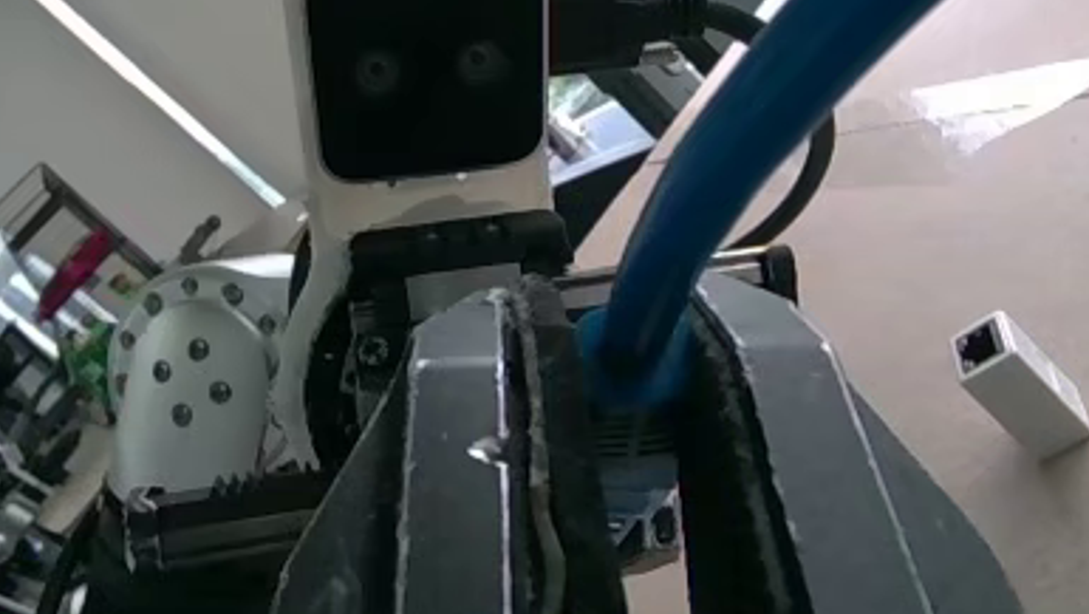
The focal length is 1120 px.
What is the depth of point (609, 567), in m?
0.064
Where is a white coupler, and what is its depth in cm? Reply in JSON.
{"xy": [1022, 383], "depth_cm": 28.1}
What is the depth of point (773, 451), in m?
0.068
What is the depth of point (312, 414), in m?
0.212
